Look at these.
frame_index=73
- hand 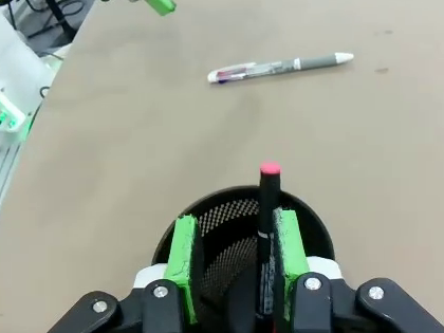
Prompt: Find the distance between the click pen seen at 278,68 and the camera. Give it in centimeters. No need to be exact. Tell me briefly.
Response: About 35 centimetres.

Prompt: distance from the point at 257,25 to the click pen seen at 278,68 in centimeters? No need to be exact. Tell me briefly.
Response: 9 centimetres

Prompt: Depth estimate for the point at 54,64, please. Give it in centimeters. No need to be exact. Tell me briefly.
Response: 73 centimetres, roughly.

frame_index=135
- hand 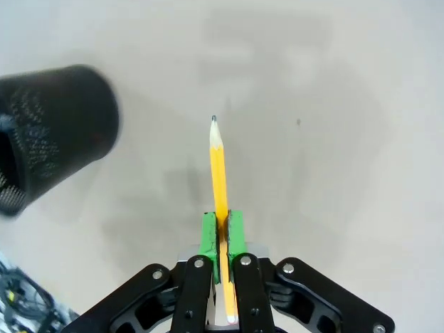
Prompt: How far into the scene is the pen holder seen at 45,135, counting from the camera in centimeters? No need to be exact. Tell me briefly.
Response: 11 centimetres, roughly.

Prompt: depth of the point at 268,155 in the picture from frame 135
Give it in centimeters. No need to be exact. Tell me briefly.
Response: Around 18 centimetres.

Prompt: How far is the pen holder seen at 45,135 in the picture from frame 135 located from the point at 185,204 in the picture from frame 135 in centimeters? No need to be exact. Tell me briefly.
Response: Roughly 12 centimetres in a straight line.

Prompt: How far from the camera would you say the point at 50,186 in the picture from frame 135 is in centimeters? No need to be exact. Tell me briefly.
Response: About 13 centimetres.

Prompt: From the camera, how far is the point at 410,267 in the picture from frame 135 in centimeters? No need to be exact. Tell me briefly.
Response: Roughly 19 centimetres.

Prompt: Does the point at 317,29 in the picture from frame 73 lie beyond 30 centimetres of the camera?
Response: yes

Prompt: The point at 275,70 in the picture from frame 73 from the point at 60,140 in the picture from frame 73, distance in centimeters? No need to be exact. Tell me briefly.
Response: approx 24 centimetres

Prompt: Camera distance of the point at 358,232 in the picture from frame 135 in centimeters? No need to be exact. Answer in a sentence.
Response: That's 19 centimetres.

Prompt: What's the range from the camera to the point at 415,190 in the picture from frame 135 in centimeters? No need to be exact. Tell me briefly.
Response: About 17 centimetres.

